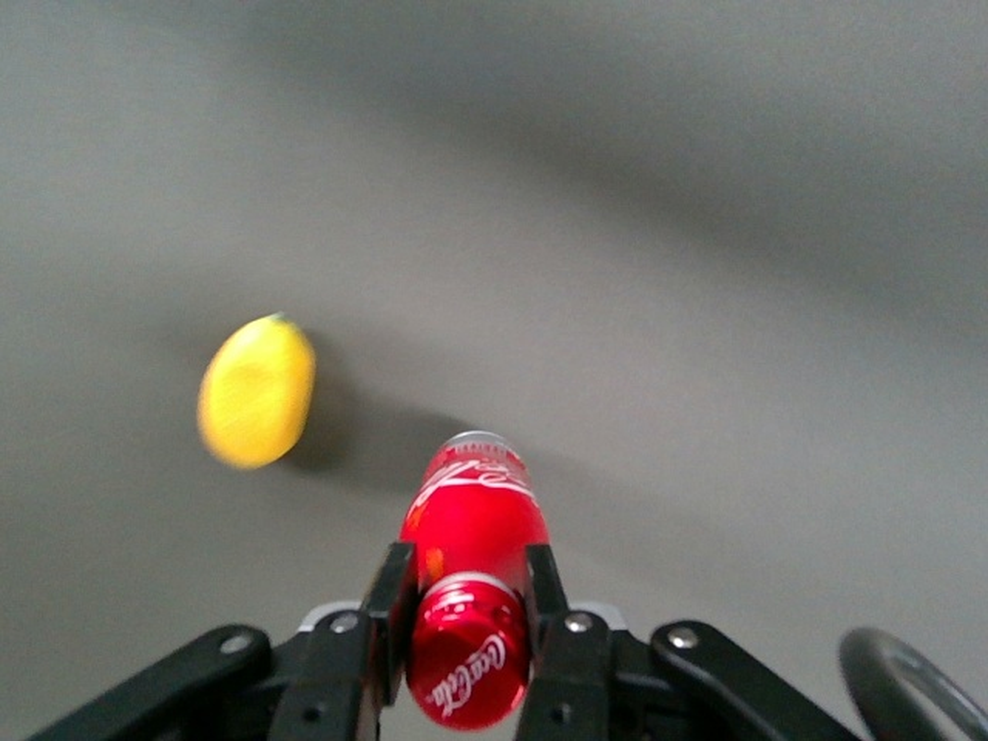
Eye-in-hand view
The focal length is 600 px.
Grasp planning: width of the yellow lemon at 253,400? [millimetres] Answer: 55 mm
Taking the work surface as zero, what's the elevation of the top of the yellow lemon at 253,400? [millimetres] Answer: 47 mm
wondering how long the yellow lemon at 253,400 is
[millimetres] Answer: 84 mm
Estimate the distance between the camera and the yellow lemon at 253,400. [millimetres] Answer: 309 mm
